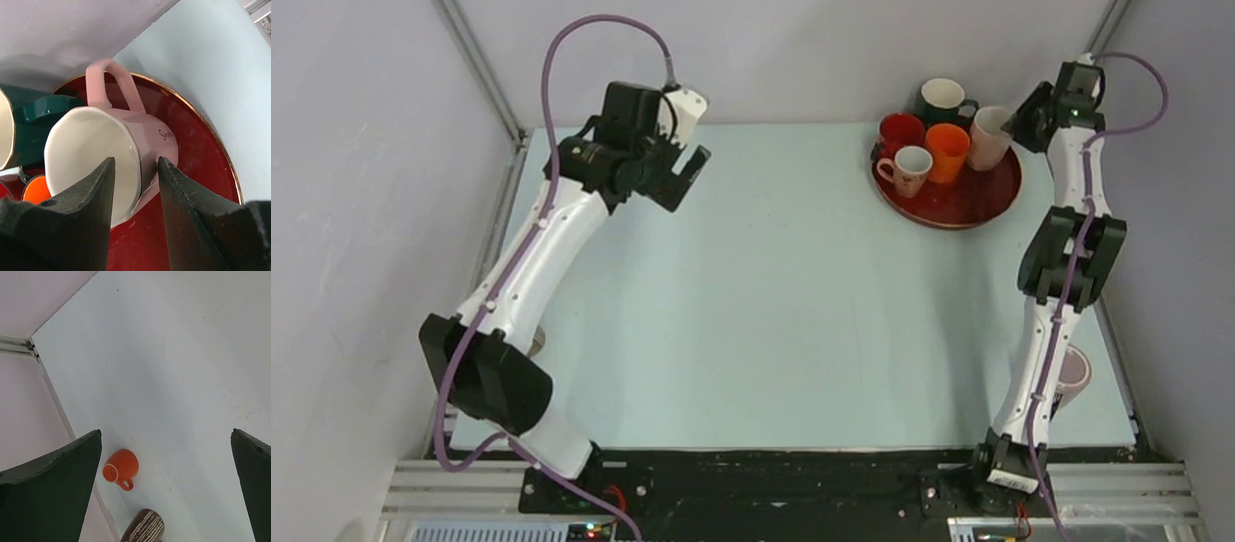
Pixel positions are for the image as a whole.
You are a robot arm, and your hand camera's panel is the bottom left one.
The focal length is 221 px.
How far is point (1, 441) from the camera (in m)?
0.44
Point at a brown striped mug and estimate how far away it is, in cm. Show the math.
Position in the image: (145, 527)
Opposite edges: (128, 525), (164, 525)
Apparent size = 164 - 128 = 36 px
Real size ≈ 7.1 cm
Depth = focal length × real size / apparent size = 221 × 7.1 / 36 = 43.6 cm
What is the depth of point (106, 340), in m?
0.46
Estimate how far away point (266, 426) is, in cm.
35.8
